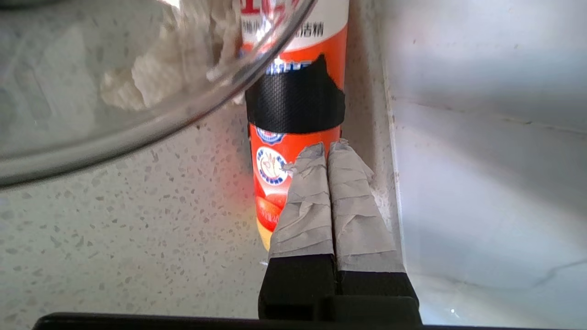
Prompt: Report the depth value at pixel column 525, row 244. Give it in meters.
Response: 0.20 m

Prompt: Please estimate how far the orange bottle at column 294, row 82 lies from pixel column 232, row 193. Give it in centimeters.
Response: 9 cm

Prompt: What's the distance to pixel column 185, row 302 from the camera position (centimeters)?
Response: 20 cm

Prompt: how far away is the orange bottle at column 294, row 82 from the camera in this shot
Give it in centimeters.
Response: 14 cm

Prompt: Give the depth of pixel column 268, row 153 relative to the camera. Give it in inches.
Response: 6 in

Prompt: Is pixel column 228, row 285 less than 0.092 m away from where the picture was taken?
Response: No

